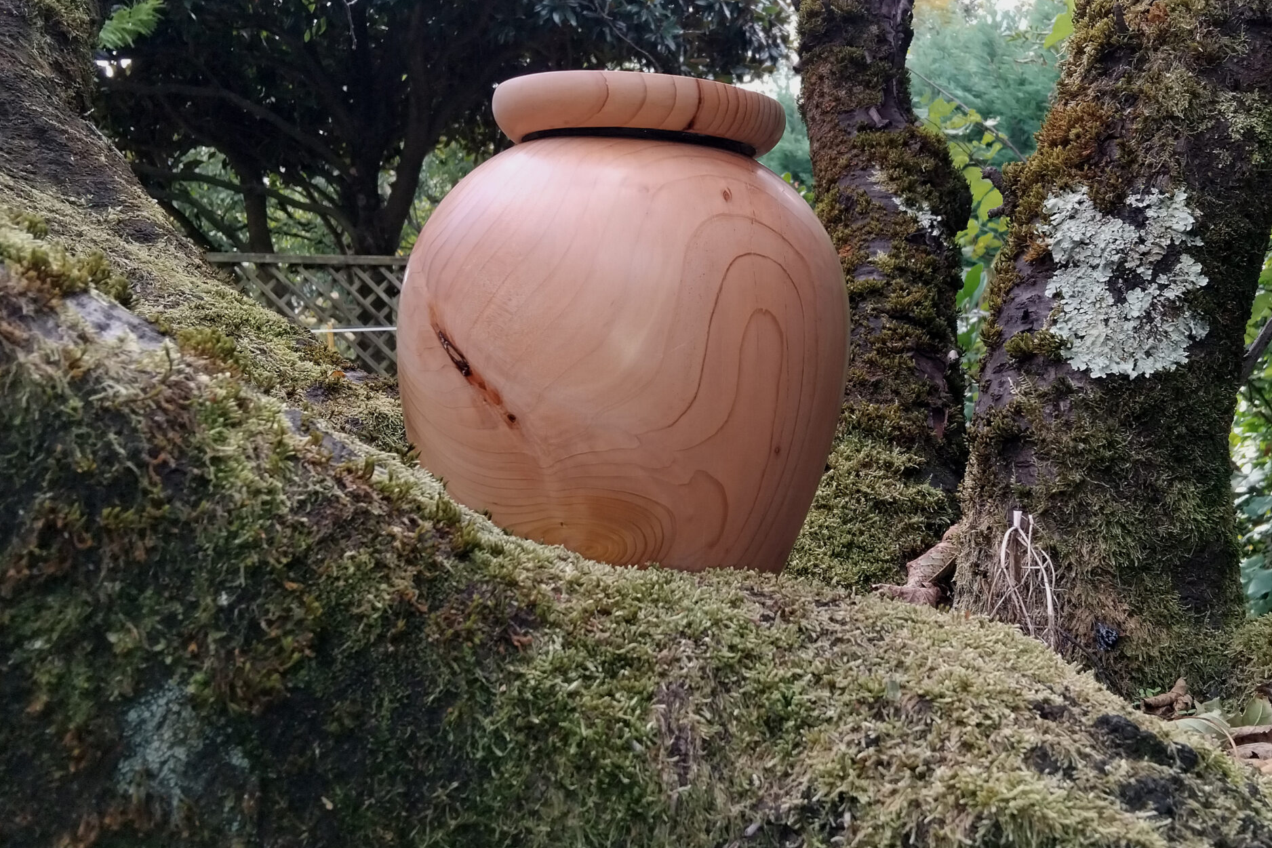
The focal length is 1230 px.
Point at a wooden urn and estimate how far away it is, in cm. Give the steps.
Location: (628, 325)
Edges: (590, 71), (666, 564)
Span in the image = sqrt((666 - 590)**2 + (564 - 71)**2) = 499 px
Actual span ~ 23.6 cm
Depth = focal length * actual span / span in the image = 1230 * 23.6 / 499 = 58.2 cm
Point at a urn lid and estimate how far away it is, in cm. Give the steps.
Location: (637, 106)
Edges: (494, 99), (782, 116)
Span in the image = sqrt((782 - 494)**2 + (116 - 99)**2) = 289 px
Actual span ~ 14.9 cm
Depth = focal length * actual span / span in the image = 1230 * 14.9 / 289 = 63.4 cm
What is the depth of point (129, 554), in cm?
35.7
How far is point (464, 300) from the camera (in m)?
0.582
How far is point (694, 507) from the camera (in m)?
0.578
